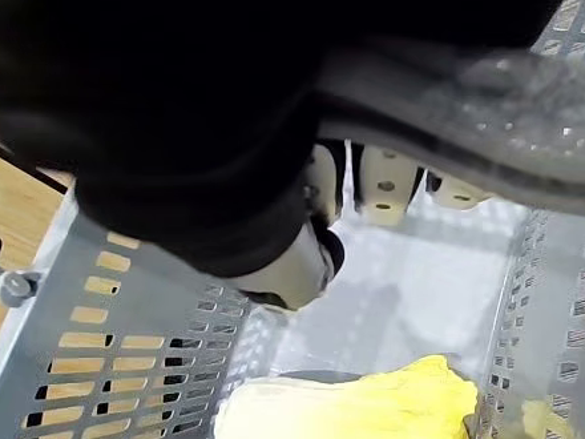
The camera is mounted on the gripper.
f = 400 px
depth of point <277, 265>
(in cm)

8.5 centimetres

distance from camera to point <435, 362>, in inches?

11.6 inches

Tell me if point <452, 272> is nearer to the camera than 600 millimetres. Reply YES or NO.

YES

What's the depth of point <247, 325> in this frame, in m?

0.370 metres

